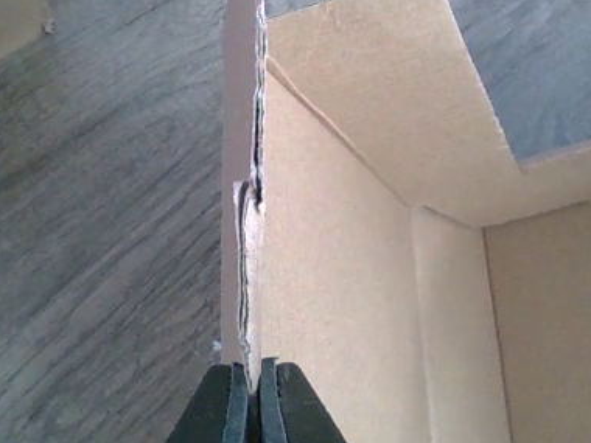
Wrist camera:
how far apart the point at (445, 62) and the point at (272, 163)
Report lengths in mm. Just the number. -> 64
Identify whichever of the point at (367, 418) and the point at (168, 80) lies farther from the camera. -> point at (168, 80)
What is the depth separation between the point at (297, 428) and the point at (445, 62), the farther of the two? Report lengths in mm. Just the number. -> 119
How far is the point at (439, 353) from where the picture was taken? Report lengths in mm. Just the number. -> 289
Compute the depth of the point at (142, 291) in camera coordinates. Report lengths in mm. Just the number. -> 315
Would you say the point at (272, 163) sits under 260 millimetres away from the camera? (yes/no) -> yes
